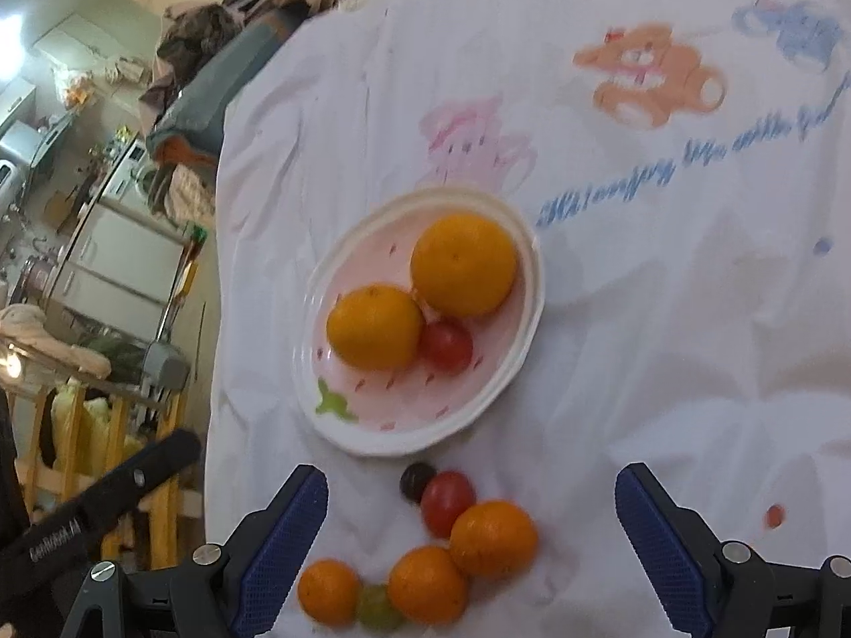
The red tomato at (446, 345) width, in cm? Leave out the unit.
3.3
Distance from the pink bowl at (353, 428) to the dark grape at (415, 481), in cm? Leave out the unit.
5.7
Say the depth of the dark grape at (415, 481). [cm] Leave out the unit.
23.2
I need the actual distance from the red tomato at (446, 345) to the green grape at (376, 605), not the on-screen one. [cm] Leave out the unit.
15.9
